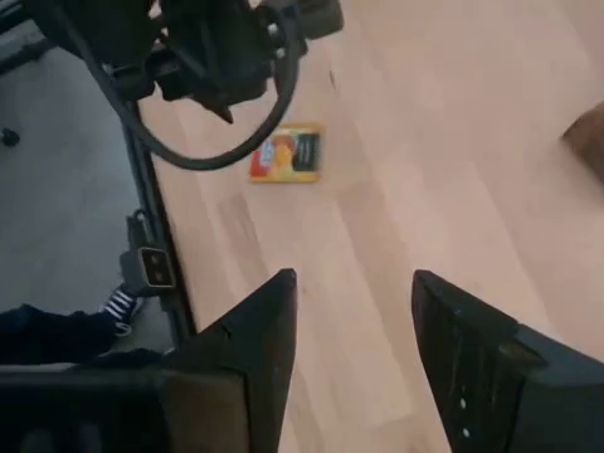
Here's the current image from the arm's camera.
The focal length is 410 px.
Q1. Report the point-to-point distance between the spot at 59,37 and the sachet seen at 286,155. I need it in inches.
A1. The 3D distance between the spot at 59,37 and the sachet seen at 286,155 comes to 10.1 in.

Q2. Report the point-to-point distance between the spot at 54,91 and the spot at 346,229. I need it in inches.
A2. The 3D distance between the spot at 54,91 and the spot at 346,229 comes to 68.9 in.

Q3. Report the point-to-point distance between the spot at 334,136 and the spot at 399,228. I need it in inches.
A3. The 3D distance between the spot at 334,136 and the spot at 399,228 comes to 4.8 in.

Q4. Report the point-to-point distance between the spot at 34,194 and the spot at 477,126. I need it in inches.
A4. The 3D distance between the spot at 34,194 and the spot at 477,126 comes to 68.4 in.

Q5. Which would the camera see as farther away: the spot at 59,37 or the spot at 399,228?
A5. Given the spot at 59,37 and the spot at 399,228, the farther one from the lens is the spot at 399,228.

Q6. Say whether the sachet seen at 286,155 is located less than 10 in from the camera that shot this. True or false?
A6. False.

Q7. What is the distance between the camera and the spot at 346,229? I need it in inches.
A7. In camera coordinates, the spot at 346,229 has a depth of 16.4 in.

